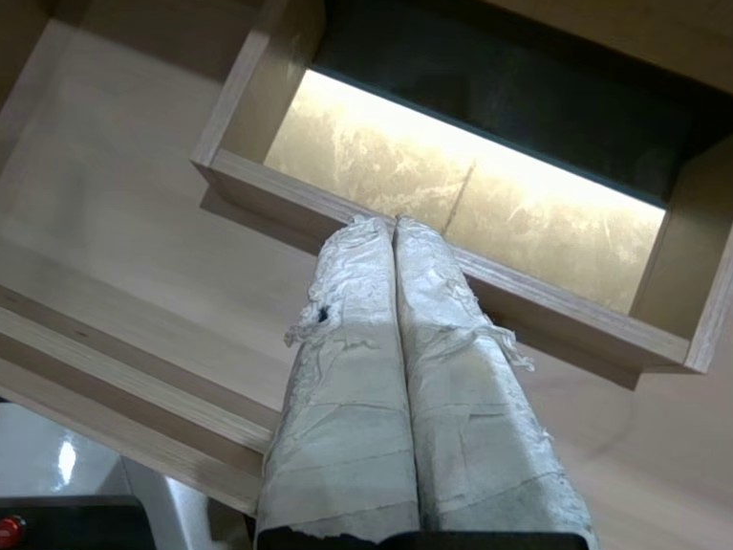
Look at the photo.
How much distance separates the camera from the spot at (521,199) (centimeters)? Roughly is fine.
54 centimeters

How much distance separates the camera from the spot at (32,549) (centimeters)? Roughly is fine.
53 centimeters

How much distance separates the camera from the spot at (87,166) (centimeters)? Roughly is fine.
53 centimeters

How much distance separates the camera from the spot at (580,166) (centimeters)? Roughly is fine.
55 centimeters

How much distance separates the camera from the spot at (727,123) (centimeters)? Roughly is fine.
50 centimeters

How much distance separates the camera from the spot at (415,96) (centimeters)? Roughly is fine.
55 centimeters

